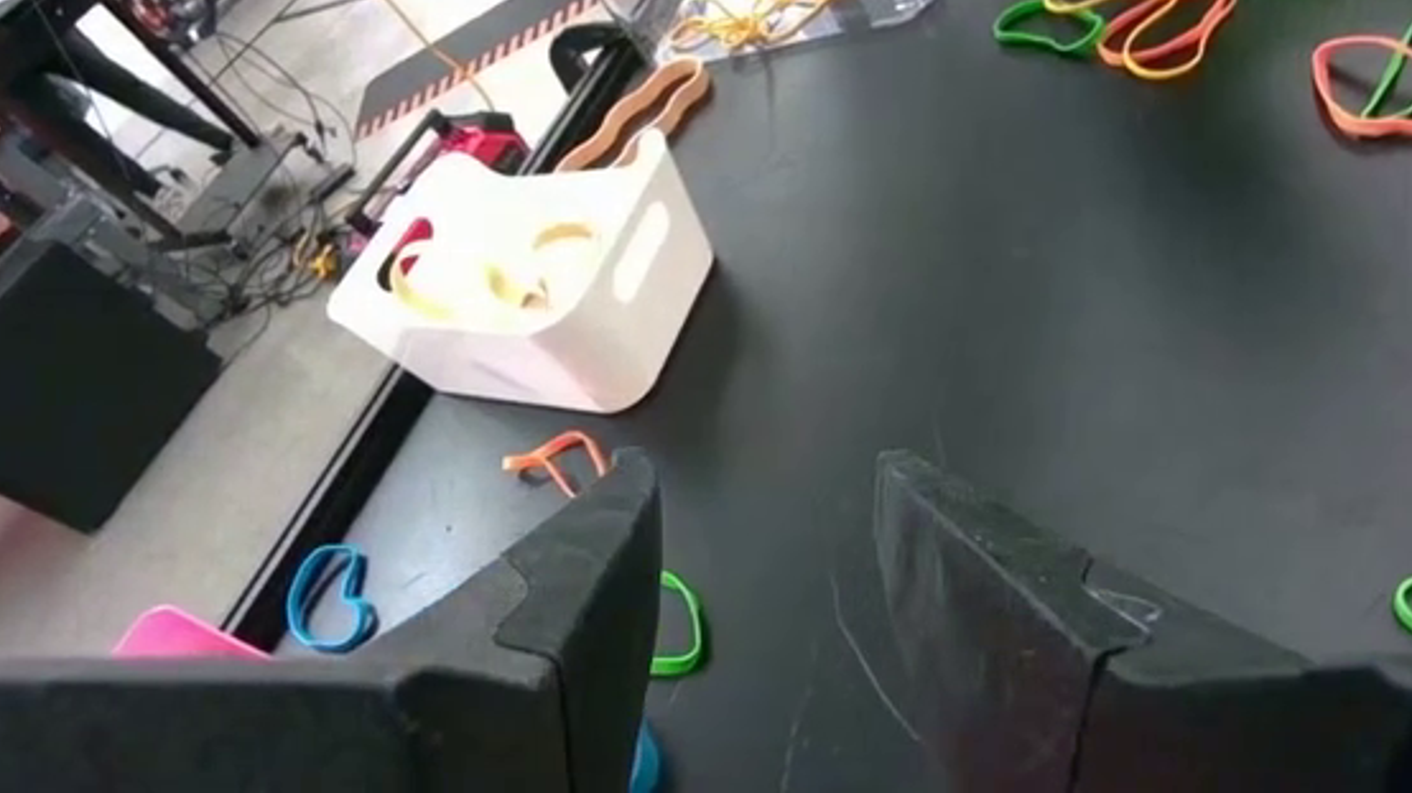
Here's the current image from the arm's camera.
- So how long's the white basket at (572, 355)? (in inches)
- 8.8in.
